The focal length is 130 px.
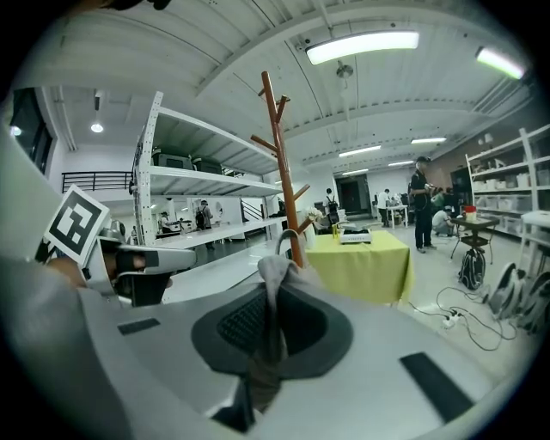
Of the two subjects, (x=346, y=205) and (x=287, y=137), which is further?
(x=346, y=205)

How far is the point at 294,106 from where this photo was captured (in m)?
1.725

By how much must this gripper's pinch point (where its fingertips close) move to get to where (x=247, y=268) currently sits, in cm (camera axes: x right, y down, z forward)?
(-25.1, 39.1, 97.7)

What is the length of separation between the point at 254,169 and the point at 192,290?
69.05 inches

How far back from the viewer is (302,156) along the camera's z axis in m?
3.815

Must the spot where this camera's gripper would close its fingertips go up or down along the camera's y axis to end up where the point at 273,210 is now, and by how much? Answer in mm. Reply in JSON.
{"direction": "up", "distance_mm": 193}

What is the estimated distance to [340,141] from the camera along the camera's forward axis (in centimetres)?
290.9

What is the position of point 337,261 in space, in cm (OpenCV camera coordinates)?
(43.2, 31.0, 84.7)

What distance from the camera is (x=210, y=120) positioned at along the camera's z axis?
5.538ft

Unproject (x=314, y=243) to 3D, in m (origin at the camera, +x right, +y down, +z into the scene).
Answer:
(0.302, 0.204, 1.005)

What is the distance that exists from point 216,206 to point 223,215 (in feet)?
1.135

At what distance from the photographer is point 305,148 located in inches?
127.20

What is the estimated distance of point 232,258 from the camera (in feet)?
4.604

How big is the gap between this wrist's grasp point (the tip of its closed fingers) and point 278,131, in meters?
0.440

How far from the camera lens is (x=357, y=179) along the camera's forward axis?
13.413 feet

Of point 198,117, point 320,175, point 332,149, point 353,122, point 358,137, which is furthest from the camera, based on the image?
point 320,175

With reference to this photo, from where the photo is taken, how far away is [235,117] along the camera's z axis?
1772 mm

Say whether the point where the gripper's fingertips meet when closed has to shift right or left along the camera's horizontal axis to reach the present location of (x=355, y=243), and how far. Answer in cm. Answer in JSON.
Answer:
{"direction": "right", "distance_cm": 62.9}

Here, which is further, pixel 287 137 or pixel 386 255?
pixel 287 137

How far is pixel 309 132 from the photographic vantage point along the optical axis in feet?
7.557

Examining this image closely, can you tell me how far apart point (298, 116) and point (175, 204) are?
4.963m

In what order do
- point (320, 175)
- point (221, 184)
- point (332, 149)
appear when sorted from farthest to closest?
1. point (320, 175)
2. point (332, 149)
3. point (221, 184)

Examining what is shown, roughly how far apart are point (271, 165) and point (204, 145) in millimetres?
1033

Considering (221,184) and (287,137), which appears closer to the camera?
(221,184)

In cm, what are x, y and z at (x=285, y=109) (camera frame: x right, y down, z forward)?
(15.7, -182.6, 180.3)

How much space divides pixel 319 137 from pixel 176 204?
17.191ft

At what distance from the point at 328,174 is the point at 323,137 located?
62.00 inches
